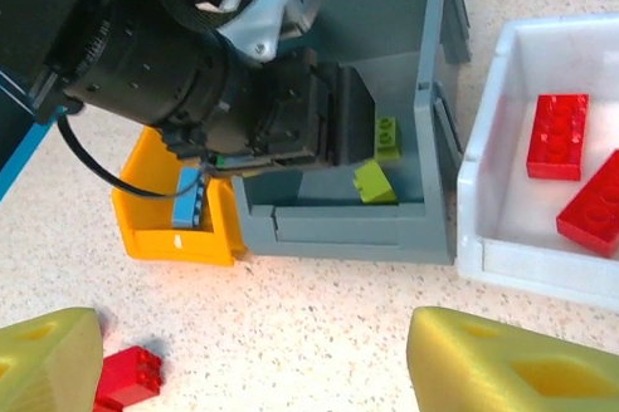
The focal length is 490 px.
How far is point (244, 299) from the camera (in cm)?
40.8
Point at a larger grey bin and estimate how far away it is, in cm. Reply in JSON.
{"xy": [393, 18], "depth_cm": 46.0}
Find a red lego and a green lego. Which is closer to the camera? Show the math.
Red lego: at (605, 210), depth: about 29.4 cm
Green lego: at (371, 182), depth: about 37.7 cm
Compare the depths: 29.4 < 37.7
Closer to the camera: red lego
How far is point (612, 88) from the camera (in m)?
0.346
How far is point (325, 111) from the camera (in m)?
0.262
